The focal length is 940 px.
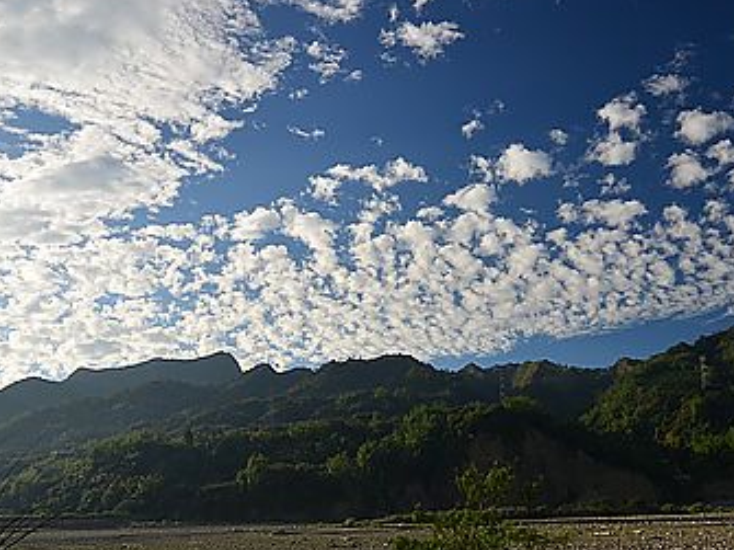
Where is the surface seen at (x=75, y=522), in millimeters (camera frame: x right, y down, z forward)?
(-20807, 17870, 69032)

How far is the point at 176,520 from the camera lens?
238 ft

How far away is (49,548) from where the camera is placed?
4368 centimetres

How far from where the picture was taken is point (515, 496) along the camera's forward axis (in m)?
10.2

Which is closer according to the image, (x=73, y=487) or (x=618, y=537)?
(x=618, y=537)

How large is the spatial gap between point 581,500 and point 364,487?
17.7m

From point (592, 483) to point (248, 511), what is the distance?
28.4 m

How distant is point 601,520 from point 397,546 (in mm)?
47791

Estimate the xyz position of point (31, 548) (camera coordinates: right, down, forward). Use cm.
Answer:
(-1522, 1256, 4399)

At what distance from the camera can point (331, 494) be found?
253ft

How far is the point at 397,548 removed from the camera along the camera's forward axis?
31.9ft

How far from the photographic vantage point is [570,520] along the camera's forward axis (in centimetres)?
5475

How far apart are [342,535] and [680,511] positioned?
26941 mm

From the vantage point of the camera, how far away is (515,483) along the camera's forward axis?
10.3 meters

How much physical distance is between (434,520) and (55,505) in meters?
69.8

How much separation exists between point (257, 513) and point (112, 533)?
18410 millimetres

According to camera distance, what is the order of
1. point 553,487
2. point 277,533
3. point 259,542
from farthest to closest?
point 553,487 → point 277,533 → point 259,542

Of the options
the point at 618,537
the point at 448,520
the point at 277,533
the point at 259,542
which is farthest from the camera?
the point at 277,533

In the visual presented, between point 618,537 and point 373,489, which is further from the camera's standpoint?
point 373,489

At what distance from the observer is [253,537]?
4945 cm

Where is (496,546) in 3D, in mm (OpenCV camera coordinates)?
(1315, 2773, 9462)

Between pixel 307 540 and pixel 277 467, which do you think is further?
pixel 277 467

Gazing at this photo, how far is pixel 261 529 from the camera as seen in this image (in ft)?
197
